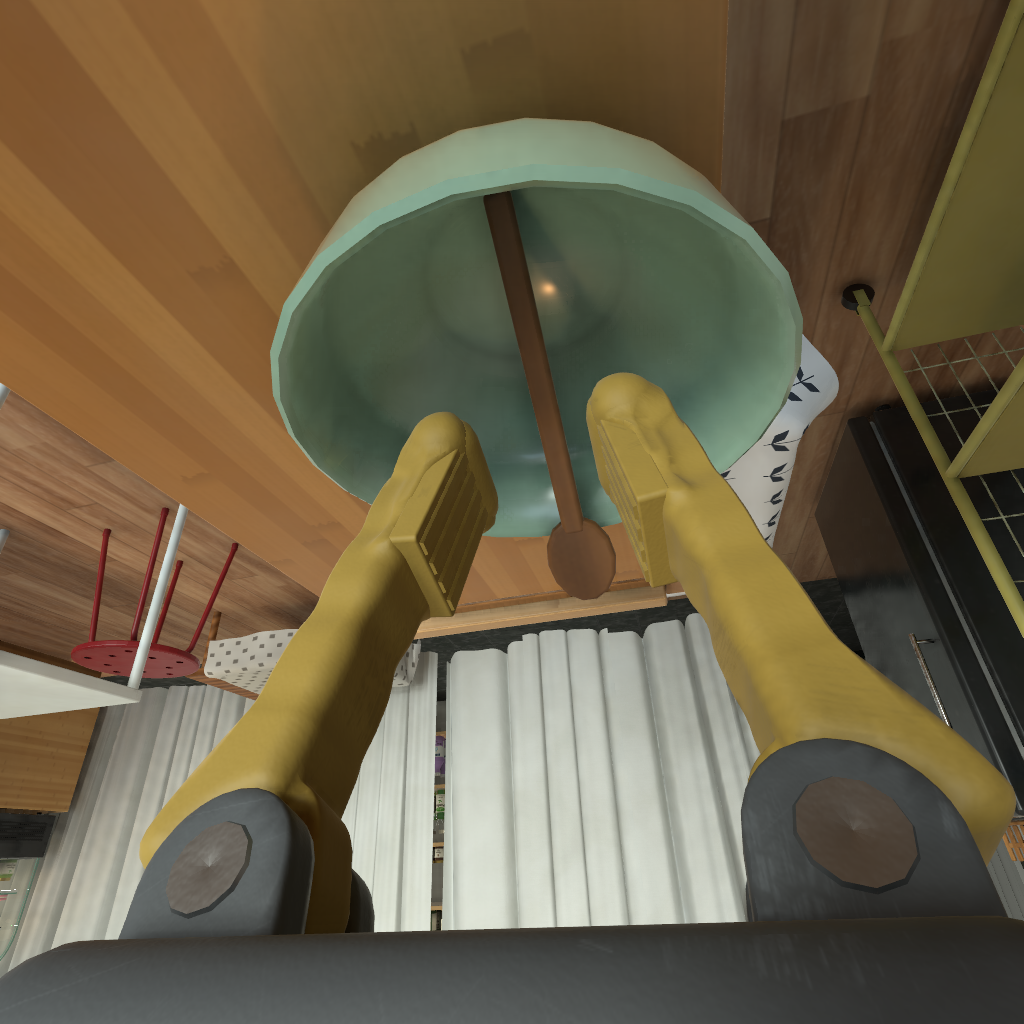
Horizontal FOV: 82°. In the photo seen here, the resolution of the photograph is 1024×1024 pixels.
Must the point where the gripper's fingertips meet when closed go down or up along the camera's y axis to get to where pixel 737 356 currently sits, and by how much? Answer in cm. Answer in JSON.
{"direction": "up", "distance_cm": 3.1}

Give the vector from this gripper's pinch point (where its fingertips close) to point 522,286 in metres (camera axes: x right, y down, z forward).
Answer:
(-0.003, -0.051, 0.033)

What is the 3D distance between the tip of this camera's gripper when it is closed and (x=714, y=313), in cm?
7.8

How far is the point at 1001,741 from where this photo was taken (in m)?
1.145

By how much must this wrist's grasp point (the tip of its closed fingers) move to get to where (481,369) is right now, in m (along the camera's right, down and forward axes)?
(-0.018, -0.038, 0.079)

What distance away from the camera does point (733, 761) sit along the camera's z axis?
2.363 meters

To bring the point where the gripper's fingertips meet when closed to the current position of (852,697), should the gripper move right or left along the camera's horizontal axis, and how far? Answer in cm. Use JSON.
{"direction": "right", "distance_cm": 2.9}

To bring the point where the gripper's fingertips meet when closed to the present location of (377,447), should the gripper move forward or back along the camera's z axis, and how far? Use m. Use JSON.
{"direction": "forward", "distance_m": 0.060}

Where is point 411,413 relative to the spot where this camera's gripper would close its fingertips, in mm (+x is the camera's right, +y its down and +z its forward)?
(-42, -21, 71)

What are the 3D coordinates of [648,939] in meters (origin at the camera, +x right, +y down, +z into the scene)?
(0.009, 0.029, 0.040)

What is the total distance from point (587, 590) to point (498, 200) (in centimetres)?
13.2

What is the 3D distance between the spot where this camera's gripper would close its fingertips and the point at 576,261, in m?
0.081

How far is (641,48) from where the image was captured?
13.8cm

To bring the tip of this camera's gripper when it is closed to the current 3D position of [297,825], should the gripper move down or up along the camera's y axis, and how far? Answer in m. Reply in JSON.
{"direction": "down", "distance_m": 0.050}

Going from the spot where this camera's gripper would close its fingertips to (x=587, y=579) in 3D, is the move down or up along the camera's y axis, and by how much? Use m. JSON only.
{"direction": "down", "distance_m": 0.039}

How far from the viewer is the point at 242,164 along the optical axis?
6.16 inches

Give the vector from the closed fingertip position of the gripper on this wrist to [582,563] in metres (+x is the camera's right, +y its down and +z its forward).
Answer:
(0.019, 0.033, 0.076)

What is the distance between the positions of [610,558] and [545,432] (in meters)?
0.053

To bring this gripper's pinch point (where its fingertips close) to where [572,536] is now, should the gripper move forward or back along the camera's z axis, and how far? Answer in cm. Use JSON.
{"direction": "forward", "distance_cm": 7.1}
